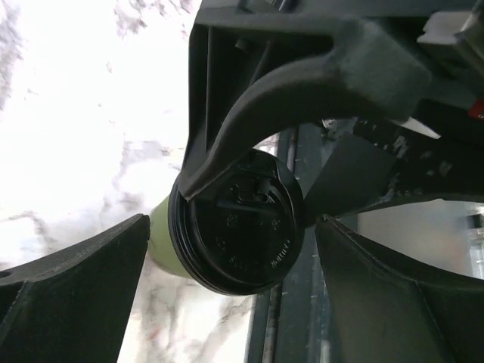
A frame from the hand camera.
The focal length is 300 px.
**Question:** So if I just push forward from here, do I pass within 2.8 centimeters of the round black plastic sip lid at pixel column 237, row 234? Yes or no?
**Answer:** Yes

